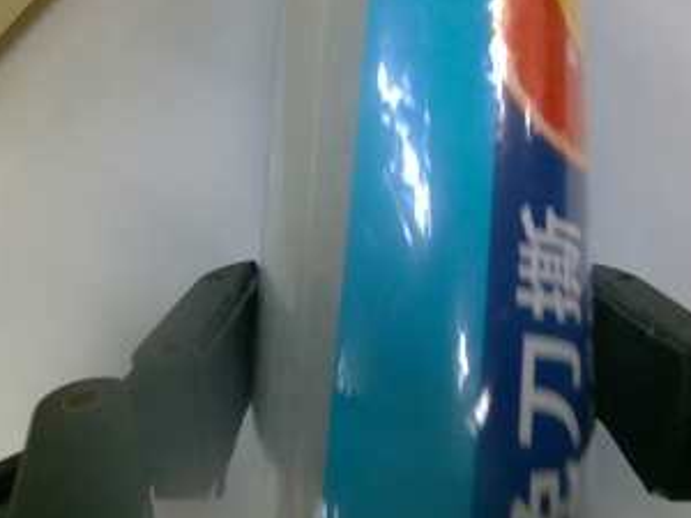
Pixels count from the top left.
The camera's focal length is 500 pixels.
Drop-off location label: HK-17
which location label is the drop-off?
HK-17
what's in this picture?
A shiny plastic-wrapped cylindrical item with a blue label and white Chinese characters, held between two dark gripper fingers over a pale surface.
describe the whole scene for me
Two dark gripper fingers are closed on either side of an upright-looking, plastic-wrapped cylinder with a light blue and navy label, white Chinese characters and a red patch near the top. Behind it is a plain whitish surface, with a bit of something yellowish in the top left corner. The image is slightly blurry, with bright glare on the wrapping.
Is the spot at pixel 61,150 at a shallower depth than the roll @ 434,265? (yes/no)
No
